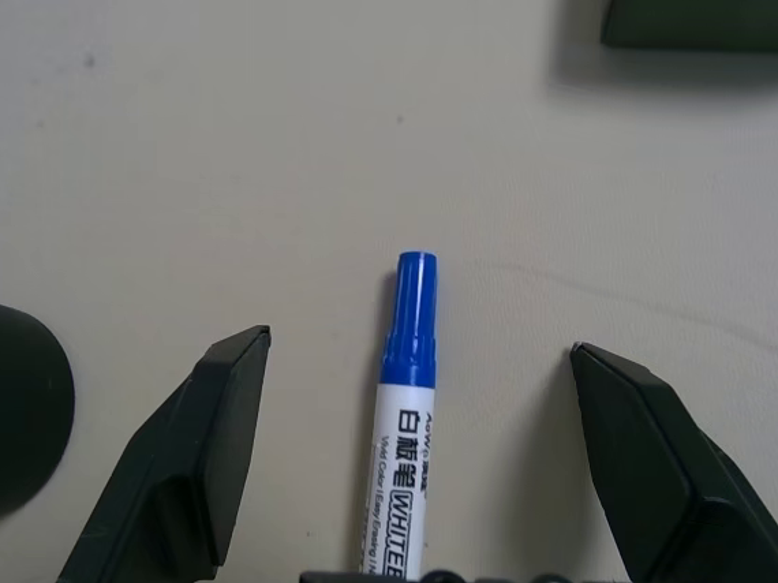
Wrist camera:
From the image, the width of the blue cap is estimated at 0.4 inches.
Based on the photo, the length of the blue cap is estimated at 1.3 inches.
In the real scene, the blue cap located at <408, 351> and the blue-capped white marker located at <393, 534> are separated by 1.6 inches, point to point.
